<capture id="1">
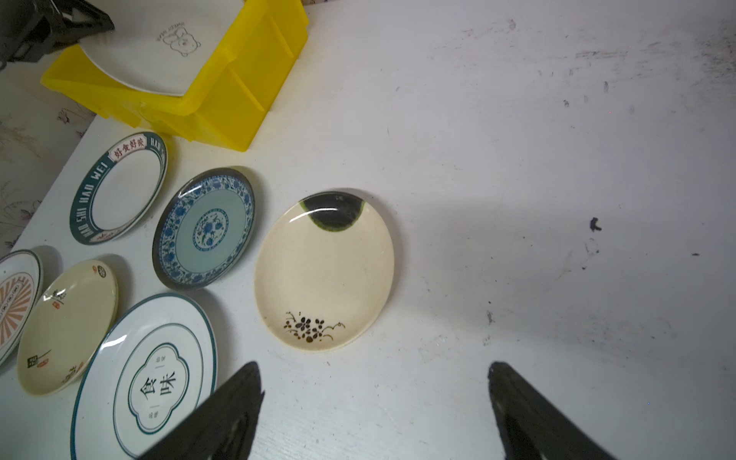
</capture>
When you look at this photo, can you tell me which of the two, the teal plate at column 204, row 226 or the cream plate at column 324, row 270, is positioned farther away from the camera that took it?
the teal plate
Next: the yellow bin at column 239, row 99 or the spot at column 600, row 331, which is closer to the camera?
the spot at column 600, row 331
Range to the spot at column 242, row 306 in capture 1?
28.6 cm
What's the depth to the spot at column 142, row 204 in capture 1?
38.2 cm
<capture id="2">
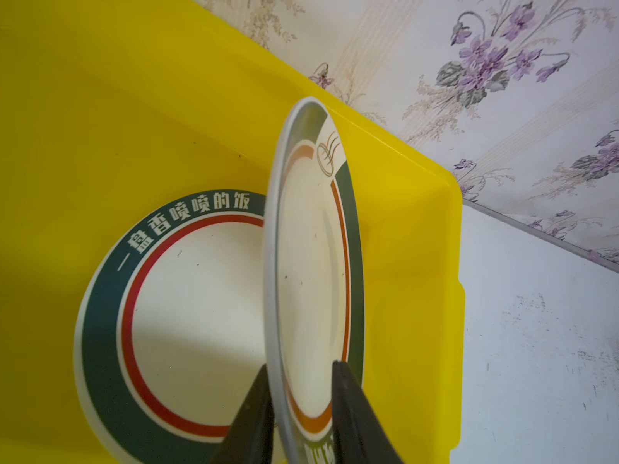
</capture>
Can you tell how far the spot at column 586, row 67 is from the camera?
23.7 cm
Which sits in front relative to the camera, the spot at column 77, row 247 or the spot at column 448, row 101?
the spot at column 77, row 247
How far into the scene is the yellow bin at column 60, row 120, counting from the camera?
18.4 cm
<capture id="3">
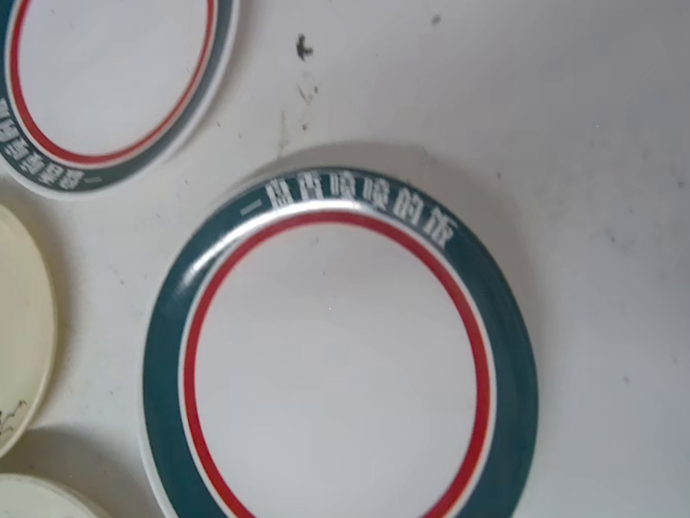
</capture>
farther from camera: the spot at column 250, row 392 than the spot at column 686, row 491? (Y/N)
Y
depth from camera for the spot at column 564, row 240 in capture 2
49.2 cm
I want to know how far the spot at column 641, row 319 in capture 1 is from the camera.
19.2 cm
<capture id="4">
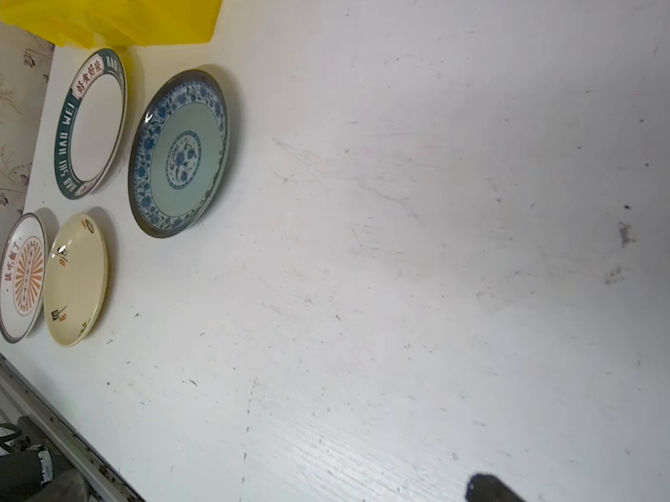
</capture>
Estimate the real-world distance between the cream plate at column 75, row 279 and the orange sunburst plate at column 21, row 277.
17.8 cm
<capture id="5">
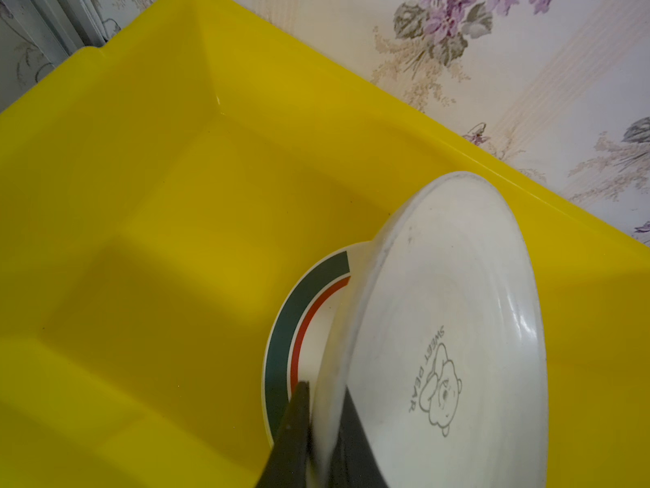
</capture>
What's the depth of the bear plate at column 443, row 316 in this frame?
15.3 cm
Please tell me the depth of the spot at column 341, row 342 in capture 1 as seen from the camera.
22.8 cm
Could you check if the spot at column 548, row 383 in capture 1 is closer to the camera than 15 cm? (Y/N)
N
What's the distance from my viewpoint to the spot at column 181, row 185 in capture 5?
22.9 cm
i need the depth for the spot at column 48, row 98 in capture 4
58.7 cm
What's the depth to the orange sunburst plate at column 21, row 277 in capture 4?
53.7 cm
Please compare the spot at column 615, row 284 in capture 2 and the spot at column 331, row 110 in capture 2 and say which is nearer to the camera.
the spot at column 331, row 110 in capture 2
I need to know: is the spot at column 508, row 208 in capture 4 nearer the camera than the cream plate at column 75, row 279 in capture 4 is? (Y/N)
Y
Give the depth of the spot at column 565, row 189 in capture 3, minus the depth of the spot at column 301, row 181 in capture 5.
-3.6 cm
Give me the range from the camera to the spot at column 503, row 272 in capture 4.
22.1 cm
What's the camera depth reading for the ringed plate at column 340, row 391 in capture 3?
22.9 cm
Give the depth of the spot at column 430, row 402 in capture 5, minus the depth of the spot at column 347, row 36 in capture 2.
-8.8 cm
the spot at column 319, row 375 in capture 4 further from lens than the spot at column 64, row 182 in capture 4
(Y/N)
N
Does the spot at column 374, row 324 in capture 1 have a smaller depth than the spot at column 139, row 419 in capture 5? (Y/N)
N
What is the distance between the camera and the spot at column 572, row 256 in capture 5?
19.8 cm
